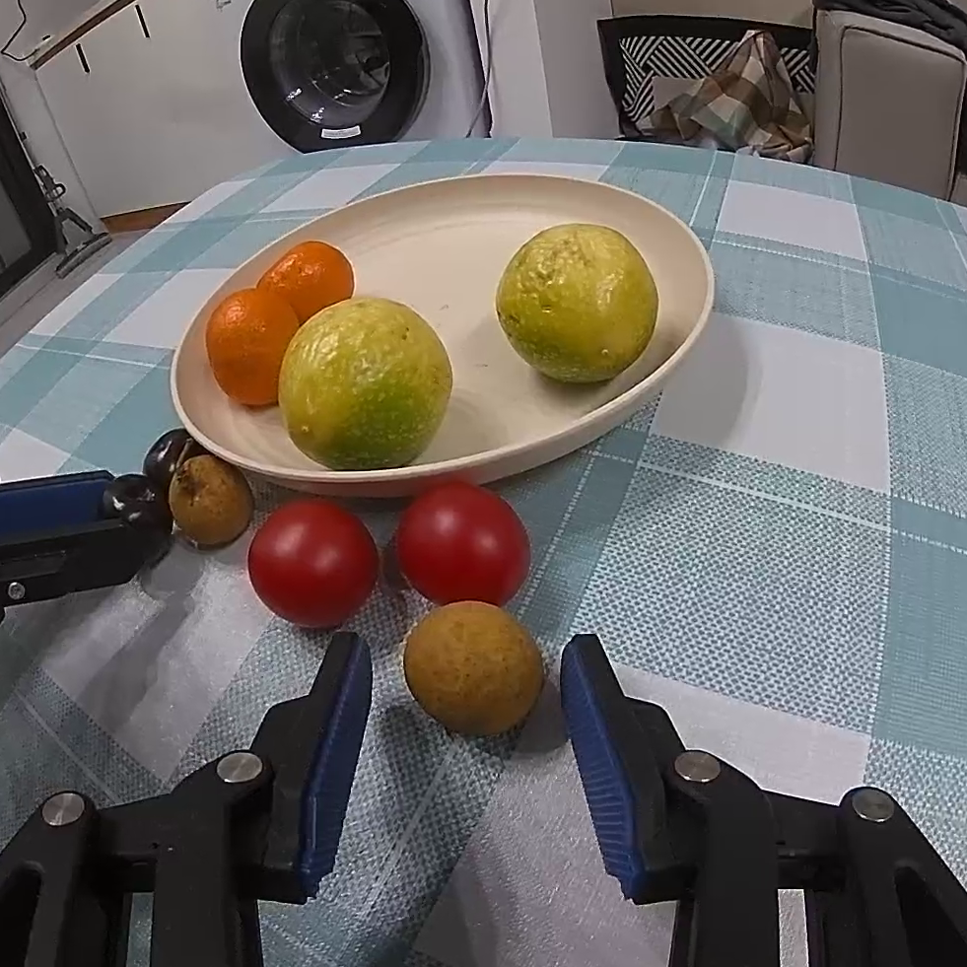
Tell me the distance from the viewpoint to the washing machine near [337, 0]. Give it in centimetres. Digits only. 98.4
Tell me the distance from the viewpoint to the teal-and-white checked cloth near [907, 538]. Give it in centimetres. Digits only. 14.2
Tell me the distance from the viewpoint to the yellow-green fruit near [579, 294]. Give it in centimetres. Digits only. 16.5
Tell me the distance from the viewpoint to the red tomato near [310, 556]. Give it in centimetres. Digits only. 14.1
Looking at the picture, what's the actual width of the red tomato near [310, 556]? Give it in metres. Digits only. 0.032
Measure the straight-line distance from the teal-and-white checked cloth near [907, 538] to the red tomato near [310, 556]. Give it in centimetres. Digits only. 16.7
